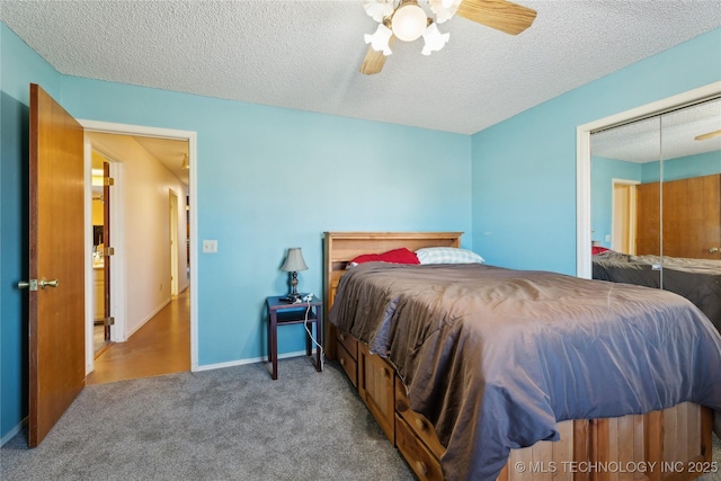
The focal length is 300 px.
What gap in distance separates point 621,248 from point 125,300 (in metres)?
4.81

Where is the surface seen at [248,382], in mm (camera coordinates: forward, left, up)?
(2361, 896, -1134)

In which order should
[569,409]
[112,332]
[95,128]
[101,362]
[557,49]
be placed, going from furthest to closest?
1. [112,332]
2. [101,362]
3. [95,128]
4. [557,49]
5. [569,409]

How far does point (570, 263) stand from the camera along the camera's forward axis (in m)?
2.51

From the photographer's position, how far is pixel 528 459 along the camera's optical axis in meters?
1.08

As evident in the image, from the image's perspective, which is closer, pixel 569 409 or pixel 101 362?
pixel 569 409

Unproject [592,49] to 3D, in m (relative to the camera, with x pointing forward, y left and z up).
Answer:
(1.92, -1.50, 1.24)

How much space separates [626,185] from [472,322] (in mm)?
2188

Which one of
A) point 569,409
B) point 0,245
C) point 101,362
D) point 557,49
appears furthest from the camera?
point 101,362

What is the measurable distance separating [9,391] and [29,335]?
0.44 m

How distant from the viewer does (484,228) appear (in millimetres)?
3422

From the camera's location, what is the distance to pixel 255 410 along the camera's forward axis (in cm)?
197

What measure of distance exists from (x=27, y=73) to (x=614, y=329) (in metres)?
3.47

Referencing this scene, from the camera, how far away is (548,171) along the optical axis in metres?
2.69

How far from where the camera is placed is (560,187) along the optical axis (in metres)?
2.58

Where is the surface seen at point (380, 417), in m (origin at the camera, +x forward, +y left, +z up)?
(1.76, -0.12, -1.06)

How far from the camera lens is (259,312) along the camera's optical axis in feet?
9.04

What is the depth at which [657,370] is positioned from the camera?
1.20m

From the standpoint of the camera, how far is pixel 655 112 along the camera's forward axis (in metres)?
2.01

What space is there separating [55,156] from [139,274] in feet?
7.64

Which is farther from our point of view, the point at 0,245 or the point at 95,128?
the point at 95,128

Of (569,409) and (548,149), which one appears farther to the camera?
(548,149)

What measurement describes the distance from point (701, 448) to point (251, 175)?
10.9 ft
